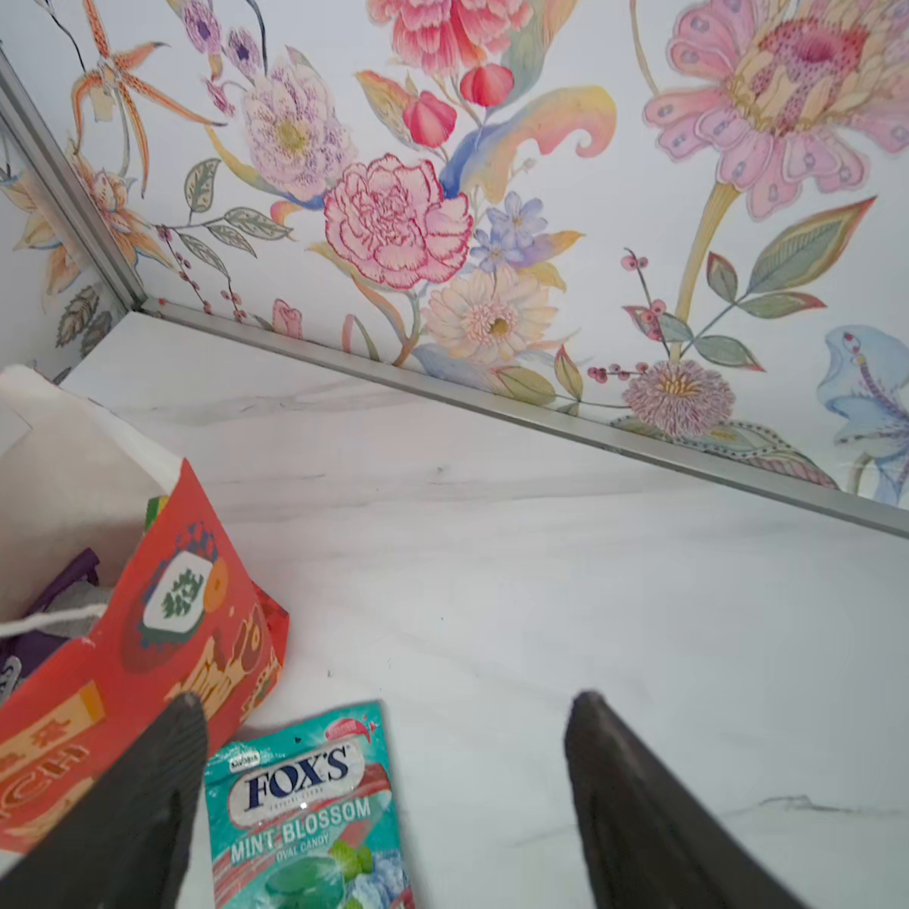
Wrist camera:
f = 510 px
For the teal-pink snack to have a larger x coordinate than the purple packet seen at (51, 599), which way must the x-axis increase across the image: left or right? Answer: right
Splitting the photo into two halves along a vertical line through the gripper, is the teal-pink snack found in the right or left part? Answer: left
